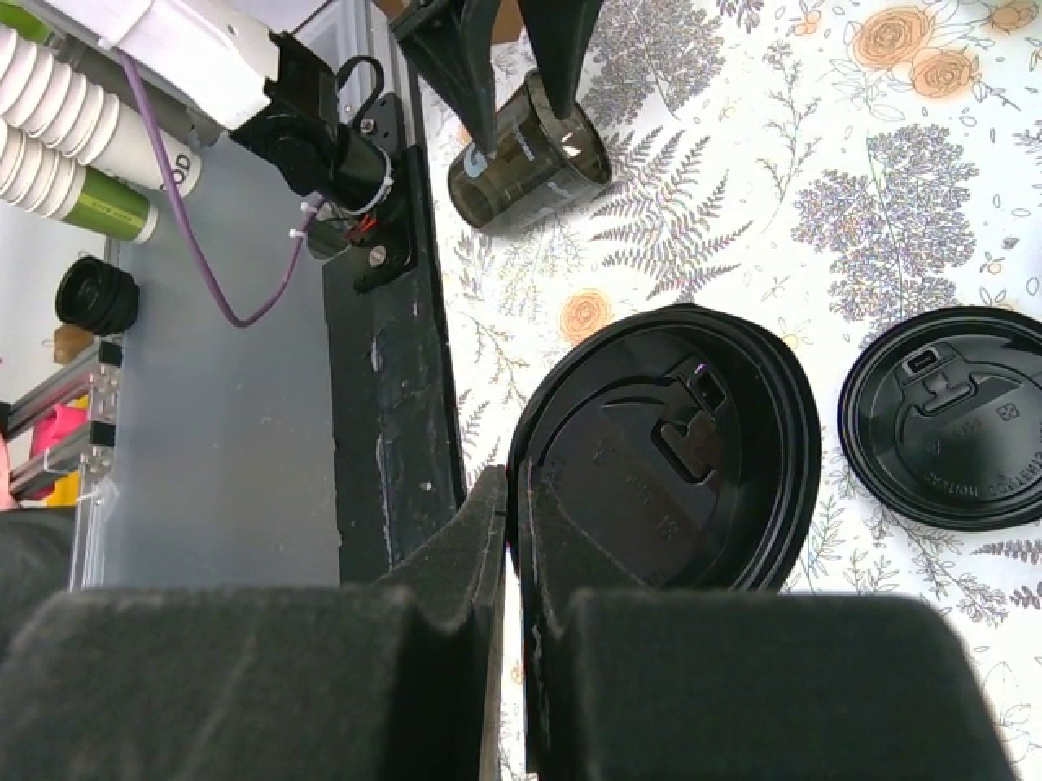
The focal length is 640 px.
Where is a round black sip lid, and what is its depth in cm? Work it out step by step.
Location: (941, 394)
Opposite edges: (940, 311), (940, 526)
Span in the image = 526 - 311 = 215 px
Physical span ≈ 9.1 cm
Depth = focal length * physical span / span in the image = 640 * 9.1 / 215 = 27.1 cm
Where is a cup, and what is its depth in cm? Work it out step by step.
Location: (551, 163)
Opposite edges: (481, 230), (582, 112)
Span in the image = sqrt((582 - 481)^2 + (230 - 112)^2) = 155 px
Physical span ≈ 10.4 cm
Depth = focal length * physical span / span in the image = 640 * 10.4 / 155 = 42.9 cm
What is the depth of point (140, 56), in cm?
40.7
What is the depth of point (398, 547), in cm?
47.6
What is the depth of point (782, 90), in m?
0.392
